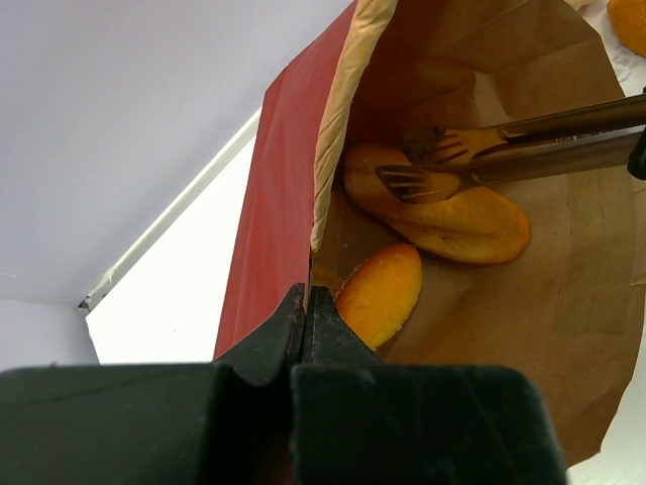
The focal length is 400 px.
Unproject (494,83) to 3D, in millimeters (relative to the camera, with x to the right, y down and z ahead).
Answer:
(125, -122, 291)

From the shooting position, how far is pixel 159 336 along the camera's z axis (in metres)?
0.51

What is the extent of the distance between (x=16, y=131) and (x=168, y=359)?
29.8 centimetres

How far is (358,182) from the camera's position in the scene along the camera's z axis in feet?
1.10

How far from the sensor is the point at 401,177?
0.31m

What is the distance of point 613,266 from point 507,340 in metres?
0.08

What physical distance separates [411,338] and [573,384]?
0.14m

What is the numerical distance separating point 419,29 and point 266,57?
0.31 metres

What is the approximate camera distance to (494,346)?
26.9 centimetres

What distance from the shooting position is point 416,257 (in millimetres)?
341

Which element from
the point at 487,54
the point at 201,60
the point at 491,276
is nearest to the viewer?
the point at 487,54

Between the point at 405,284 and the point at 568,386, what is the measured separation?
0.14 metres

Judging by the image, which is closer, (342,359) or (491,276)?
(342,359)

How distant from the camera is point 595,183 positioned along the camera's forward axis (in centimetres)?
28.2

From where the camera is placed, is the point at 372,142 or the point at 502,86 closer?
the point at 502,86

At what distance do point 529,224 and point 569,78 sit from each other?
105mm

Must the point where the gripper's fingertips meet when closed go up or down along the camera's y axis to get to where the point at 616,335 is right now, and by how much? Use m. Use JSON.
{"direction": "down", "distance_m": 0.032}

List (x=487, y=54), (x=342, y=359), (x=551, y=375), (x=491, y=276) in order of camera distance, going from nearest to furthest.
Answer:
(x=342, y=359) → (x=551, y=375) → (x=487, y=54) → (x=491, y=276)

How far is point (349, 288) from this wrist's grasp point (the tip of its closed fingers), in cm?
18.4

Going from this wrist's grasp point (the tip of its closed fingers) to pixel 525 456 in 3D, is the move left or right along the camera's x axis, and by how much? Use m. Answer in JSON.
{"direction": "right", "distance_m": 0.021}

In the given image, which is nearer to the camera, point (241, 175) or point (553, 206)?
point (553, 206)

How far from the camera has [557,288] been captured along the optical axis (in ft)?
0.87

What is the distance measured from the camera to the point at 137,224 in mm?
580

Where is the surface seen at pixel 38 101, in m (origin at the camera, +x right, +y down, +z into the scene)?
(-0.289, -0.148, 0.394)

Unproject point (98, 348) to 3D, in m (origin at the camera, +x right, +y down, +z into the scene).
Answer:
(-0.321, 0.141, 0.552)

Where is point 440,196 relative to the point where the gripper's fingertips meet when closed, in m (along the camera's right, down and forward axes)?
(0.095, -0.056, 0.156)

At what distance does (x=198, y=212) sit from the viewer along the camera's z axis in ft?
1.77
